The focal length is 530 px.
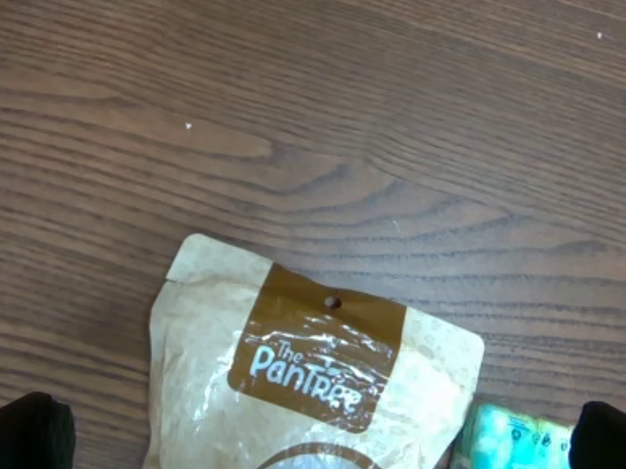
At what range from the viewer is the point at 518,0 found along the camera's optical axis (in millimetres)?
301

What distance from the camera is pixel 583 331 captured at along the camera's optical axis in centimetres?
27.1

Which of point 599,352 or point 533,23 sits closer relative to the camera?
point 599,352

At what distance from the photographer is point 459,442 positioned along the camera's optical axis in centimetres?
24.4

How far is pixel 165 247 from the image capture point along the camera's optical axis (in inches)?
10.20

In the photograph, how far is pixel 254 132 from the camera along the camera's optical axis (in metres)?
0.273

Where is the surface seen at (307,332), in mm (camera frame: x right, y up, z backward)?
(-2, -44, -232)

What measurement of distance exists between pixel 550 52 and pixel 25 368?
1.056 ft

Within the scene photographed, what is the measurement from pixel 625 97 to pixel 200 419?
285 mm

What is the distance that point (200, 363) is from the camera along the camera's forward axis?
221mm

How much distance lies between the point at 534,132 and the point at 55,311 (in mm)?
265

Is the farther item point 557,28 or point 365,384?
point 557,28

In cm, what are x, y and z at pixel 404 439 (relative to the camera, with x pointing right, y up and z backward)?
(4.1, -9.3, -23.6)

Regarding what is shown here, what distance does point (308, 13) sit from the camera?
0.945 feet

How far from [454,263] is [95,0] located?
0.234 meters

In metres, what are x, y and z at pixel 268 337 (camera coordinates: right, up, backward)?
(-0.019, -0.045, -0.228)

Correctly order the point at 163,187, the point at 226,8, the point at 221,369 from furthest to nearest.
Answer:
the point at 226,8 > the point at 163,187 > the point at 221,369

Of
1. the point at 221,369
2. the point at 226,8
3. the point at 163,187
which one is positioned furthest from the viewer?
the point at 226,8

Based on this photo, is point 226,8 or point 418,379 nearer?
point 418,379

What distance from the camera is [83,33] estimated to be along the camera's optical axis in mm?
274

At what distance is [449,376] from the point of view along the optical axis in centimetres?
24.4

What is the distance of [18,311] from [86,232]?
0.048 metres

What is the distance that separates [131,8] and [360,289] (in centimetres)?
19.1
